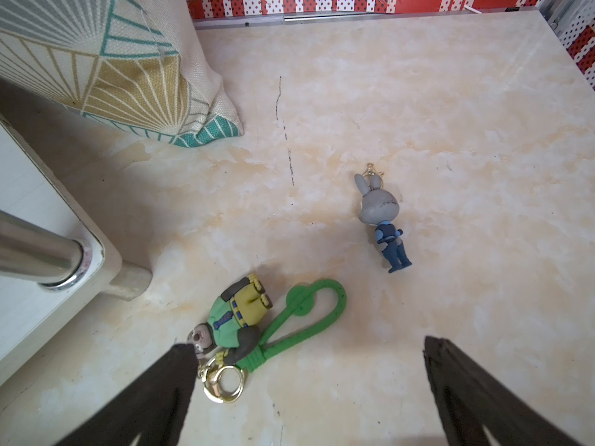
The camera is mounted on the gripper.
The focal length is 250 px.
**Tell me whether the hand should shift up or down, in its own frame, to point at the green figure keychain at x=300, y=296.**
Down.

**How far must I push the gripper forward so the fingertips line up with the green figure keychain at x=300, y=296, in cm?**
9.1 centimeters.

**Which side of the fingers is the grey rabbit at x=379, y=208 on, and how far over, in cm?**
Right: 5.6 centimeters.

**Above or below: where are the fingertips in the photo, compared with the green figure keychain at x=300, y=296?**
Below.

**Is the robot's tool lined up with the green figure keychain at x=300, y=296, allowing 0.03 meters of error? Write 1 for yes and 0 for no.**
0

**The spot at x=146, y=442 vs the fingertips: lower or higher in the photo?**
Lower.

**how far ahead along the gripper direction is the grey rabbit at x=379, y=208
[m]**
0.126 meters.

